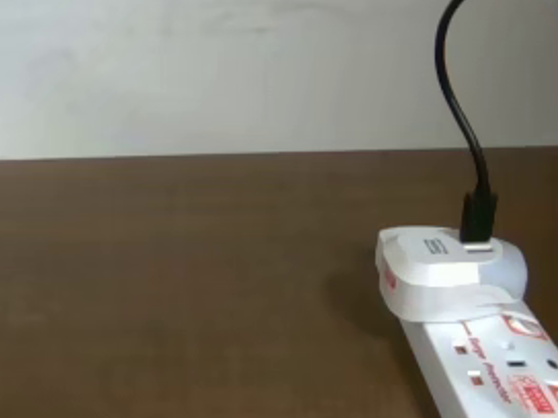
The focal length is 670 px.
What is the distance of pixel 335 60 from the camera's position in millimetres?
604

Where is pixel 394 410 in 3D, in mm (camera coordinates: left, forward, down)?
(-56, 350, 102)

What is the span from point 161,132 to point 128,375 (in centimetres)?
30.6

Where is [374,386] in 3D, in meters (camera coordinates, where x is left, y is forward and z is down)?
(-0.048, 0.364, 0.093)

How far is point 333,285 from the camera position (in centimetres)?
44.7

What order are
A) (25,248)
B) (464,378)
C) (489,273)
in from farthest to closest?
(25,248), (489,273), (464,378)

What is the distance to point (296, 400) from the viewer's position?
35.0 cm

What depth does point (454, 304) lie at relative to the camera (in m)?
0.370

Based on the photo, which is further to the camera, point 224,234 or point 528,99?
point 528,99

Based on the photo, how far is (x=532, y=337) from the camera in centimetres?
37.5

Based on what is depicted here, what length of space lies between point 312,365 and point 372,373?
31 mm

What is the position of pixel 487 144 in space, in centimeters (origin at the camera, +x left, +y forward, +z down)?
(-18.6, 66.7, -5.9)

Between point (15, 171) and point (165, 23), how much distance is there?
190mm

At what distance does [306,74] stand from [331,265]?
0.686 feet

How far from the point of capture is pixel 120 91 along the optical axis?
58.6 cm

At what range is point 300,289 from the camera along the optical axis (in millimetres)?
439

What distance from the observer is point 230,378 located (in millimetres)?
360

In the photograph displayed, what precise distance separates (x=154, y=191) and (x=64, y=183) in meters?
0.083

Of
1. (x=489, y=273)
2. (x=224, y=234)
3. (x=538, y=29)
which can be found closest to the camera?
(x=489, y=273)

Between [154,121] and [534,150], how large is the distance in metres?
0.347

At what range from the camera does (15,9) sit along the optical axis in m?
0.539

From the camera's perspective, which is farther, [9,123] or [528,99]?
[528,99]

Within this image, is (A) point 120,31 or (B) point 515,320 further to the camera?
(A) point 120,31
